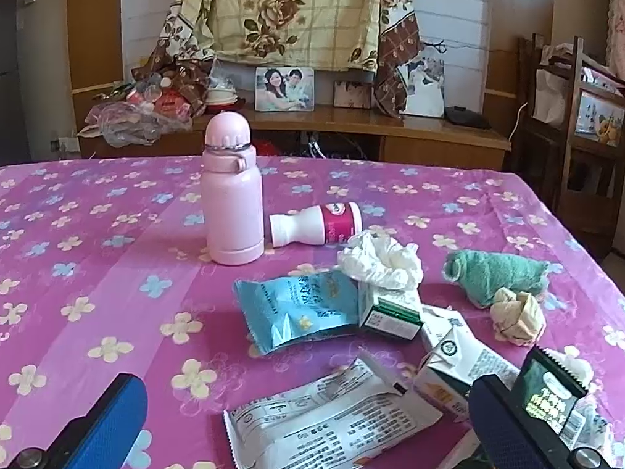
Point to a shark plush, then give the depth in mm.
Shark plush not found
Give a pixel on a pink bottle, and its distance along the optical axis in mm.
column 232, row 197, 387 mm
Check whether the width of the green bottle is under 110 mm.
Can't see any green bottle
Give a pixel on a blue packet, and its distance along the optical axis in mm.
column 297, row 305, 310 mm
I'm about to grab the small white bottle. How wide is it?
About 48 mm
